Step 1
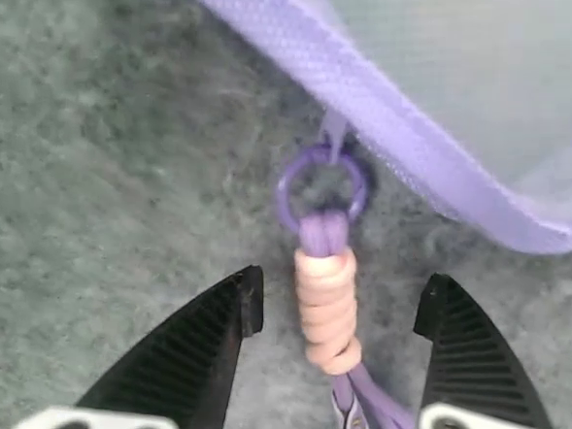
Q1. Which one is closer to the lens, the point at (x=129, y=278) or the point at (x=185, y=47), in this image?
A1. the point at (x=185, y=47)

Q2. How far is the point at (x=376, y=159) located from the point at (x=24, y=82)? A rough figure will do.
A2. 9 cm

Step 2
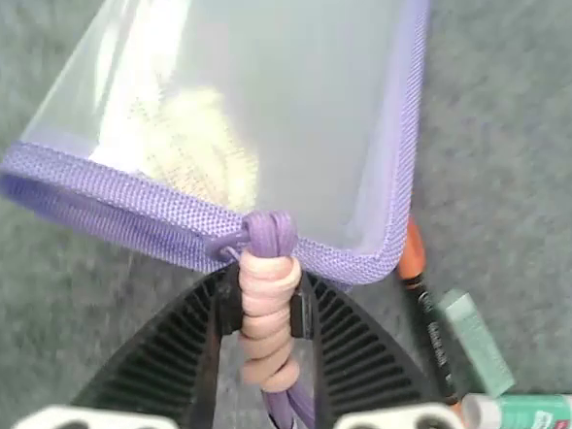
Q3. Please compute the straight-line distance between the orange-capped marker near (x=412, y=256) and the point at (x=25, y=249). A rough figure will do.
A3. 19 cm

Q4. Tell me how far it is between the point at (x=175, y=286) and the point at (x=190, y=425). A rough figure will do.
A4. 15 cm

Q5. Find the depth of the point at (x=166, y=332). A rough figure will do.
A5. 10 cm

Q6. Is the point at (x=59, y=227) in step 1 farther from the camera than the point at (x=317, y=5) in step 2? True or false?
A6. false

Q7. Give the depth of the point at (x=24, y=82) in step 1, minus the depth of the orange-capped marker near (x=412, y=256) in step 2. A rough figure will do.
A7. -13 cm

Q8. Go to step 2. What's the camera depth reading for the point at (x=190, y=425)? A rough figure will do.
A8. 8 cm

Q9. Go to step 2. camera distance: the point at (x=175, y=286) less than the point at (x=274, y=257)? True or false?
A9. false

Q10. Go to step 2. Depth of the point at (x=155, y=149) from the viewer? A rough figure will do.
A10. 21 cm

